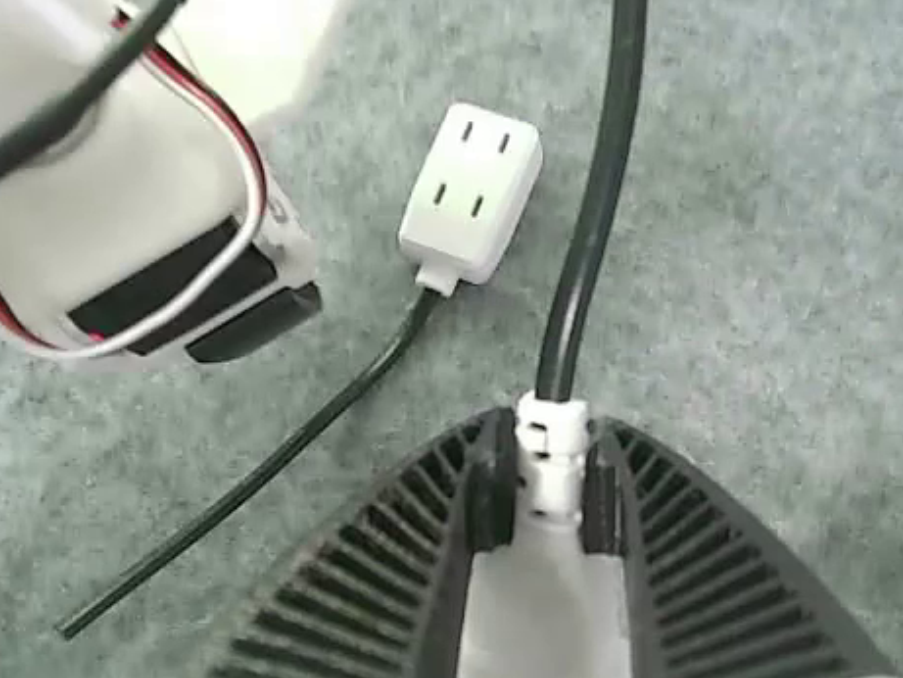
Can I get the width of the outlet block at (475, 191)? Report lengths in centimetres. About 3.4 centimetres.
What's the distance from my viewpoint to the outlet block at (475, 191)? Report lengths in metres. About 0.273 metres.
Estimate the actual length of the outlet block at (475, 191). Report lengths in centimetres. About 6.0 centimetres.
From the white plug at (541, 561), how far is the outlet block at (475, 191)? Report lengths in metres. About 0.160 metres.
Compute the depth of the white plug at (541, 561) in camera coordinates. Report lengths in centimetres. About 13.0 centimetres.
